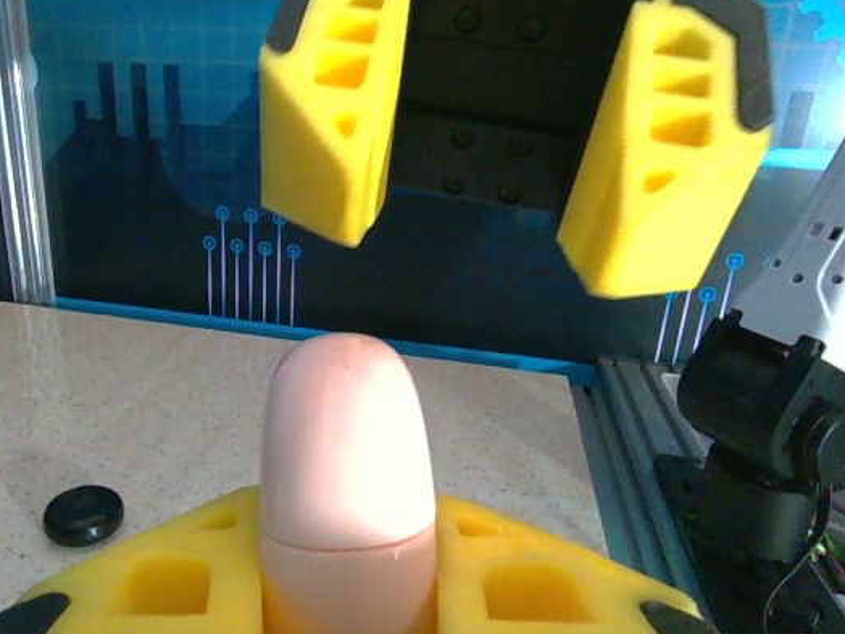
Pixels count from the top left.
The small flat black disc is roughly forty-eight millimetres across.
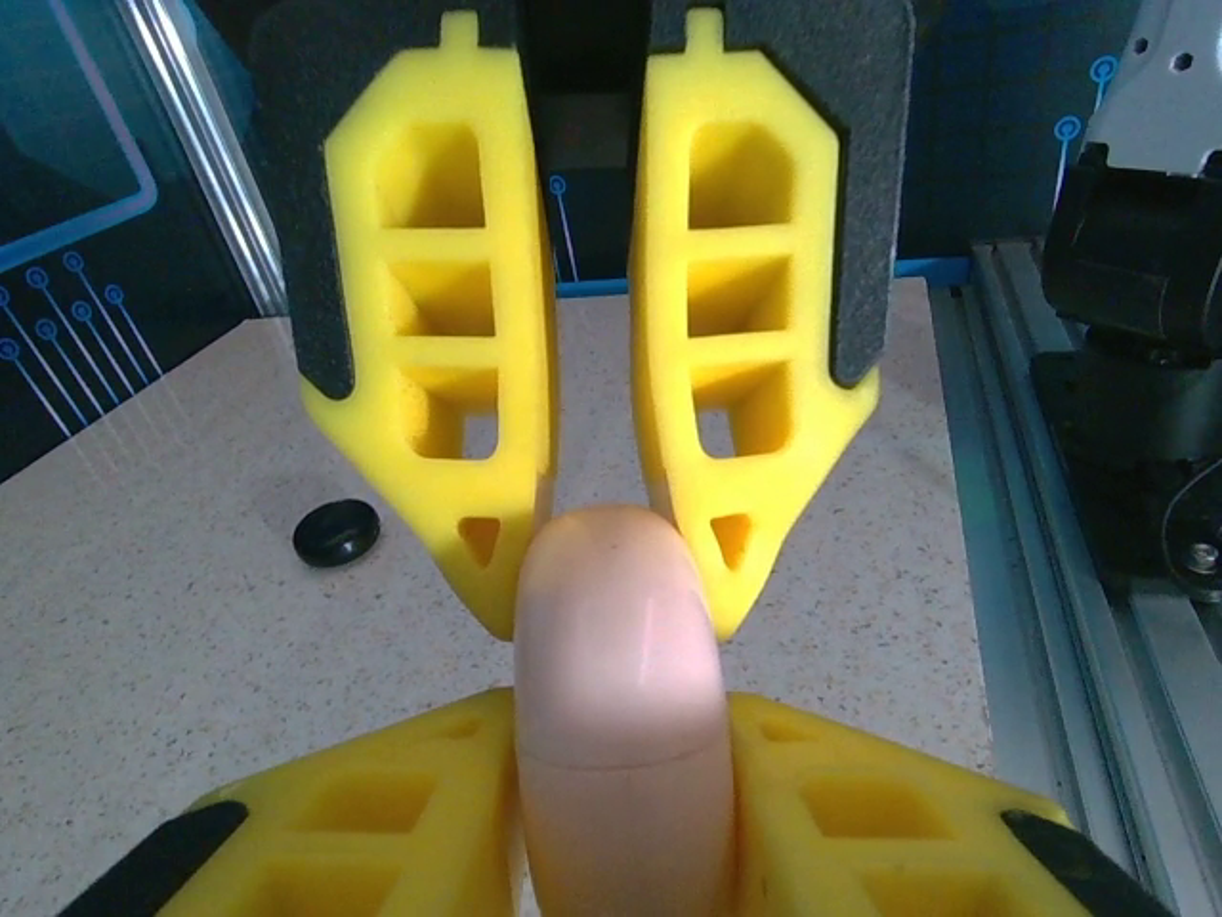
The flat black round disc is roughly forty-eight millimetres across.
